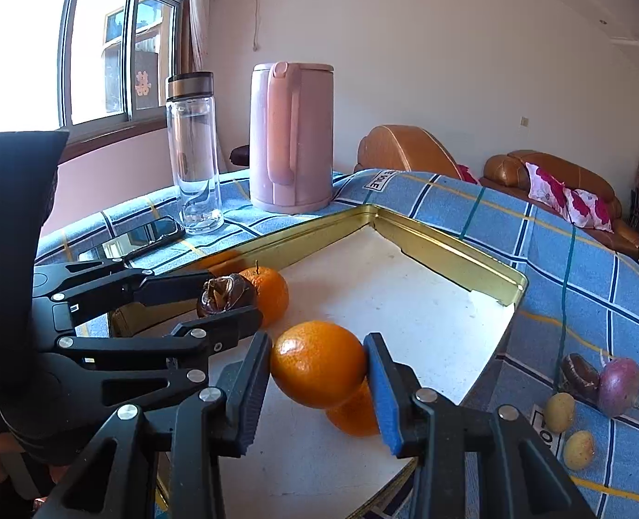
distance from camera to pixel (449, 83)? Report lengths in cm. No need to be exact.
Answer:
192 cm
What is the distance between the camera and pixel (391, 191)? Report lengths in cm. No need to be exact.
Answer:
41 cm
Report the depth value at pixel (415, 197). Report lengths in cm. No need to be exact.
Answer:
39 cm
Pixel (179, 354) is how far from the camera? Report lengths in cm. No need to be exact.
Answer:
10 cm
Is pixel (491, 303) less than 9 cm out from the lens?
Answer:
no
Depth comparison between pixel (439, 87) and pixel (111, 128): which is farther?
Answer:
pixel (439, 87)
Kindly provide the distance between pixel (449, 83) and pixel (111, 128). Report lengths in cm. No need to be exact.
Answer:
250 cm
